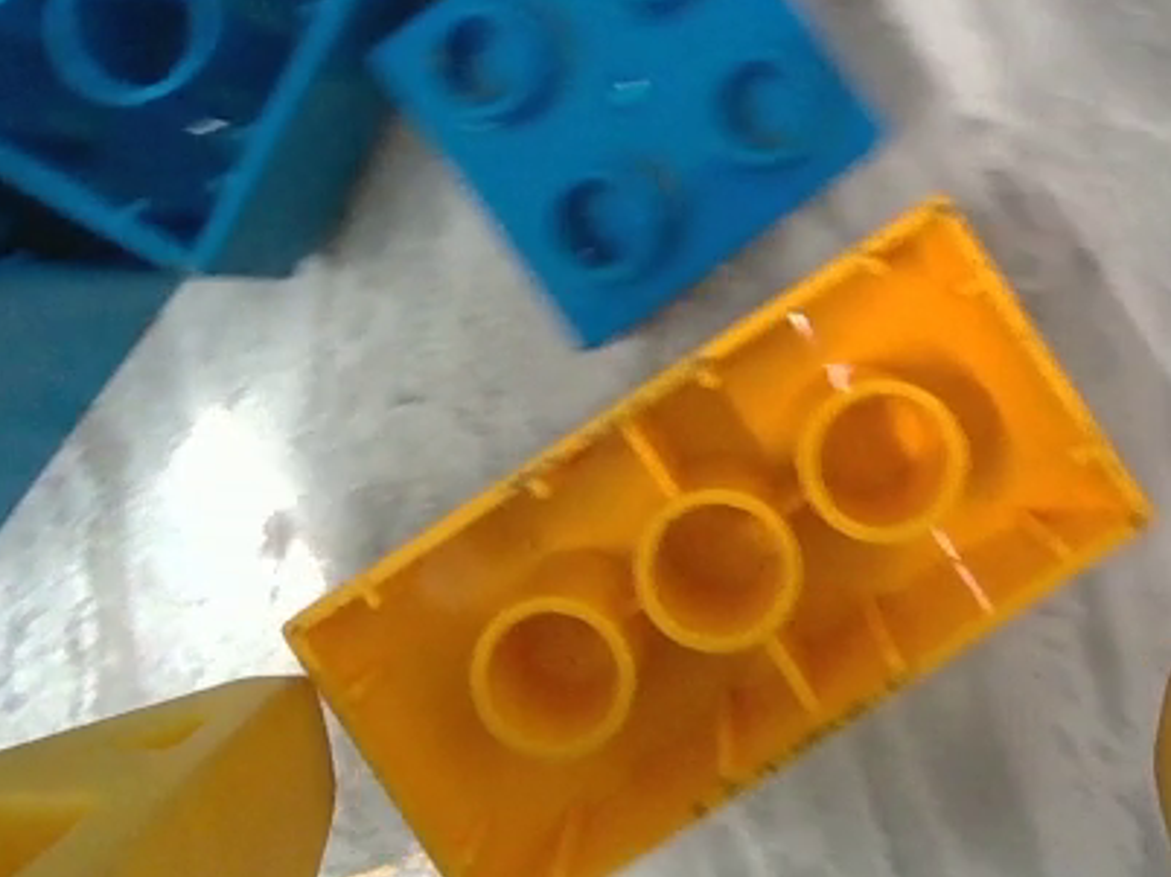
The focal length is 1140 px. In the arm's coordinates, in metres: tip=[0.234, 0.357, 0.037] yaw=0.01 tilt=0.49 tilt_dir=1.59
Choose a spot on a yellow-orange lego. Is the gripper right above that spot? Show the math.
Yellow-orange lego: pixel (875, 470)
Where the gripper would land: (745, 726)
Error right in the picture ≈ 0.011 m
Error up in the picture ≈ 0.021 m
Picture right, in the arm's axes = (cos(yaw), sin(yaw)) = (cos(0.01), sin(0.01)) = (1.000, 0.010)
Picture up, in the arm's axes = (-sin(yaw), cos(yaw)) = (-0.010, 1.000)
Move = error right · picture right + error up · picture up = 0.011 · (1.000, 0.010) + 0.021 · (-0.010, 1.000) = (0.011, 0.021) m
New position = tip + move = (0.234, 0.357) + (0.011, 0.021) = (0.245, 0.378) m
Length of the move = √(0.011² + 0.021²) = 0.024 m
Lined up (within 0.02 m)? 0.024 ≥ 0.02, so no
